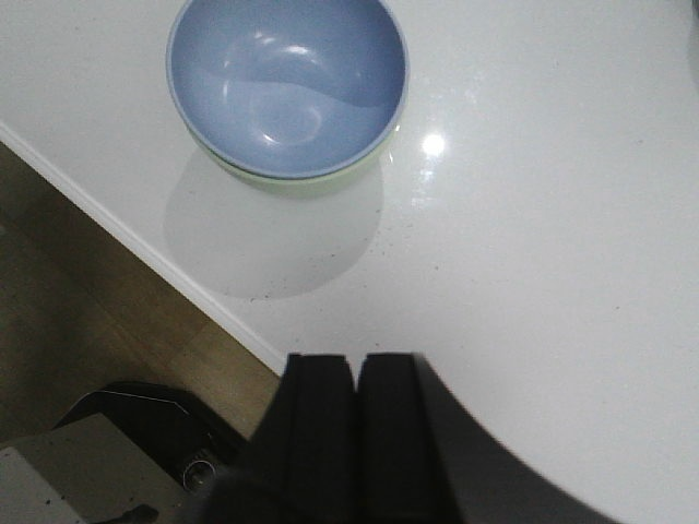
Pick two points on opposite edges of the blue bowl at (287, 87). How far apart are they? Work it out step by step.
Physical size ≈ 12.8 cm
Edge pixels: (170, 90), (405, 90)
Size in the image = 405 - 170 = 235 px
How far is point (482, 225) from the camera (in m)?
0.35
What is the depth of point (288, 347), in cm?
31.8
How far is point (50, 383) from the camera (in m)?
1.08
